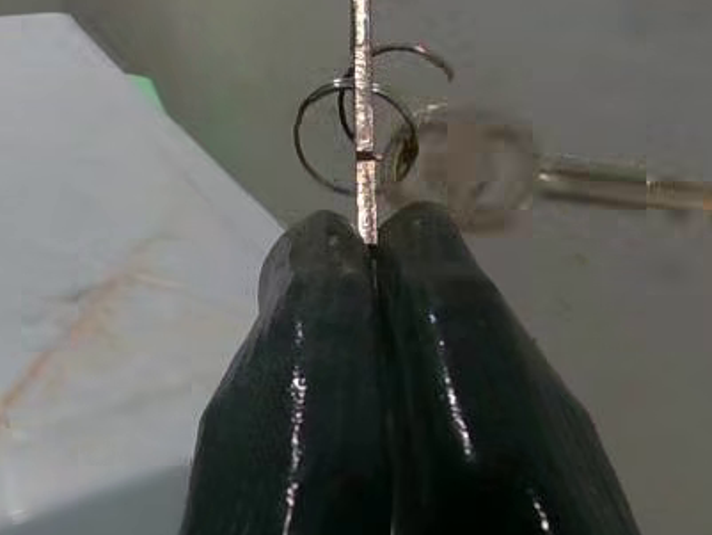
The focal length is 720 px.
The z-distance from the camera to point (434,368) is 2.6 inches.
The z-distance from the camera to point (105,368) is 10.5 inches.
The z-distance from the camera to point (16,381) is 10.2 inches.
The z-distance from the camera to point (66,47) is 29.3 inches.
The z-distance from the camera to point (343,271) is 3.1 inches.
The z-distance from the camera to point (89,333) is 11.2 inches.
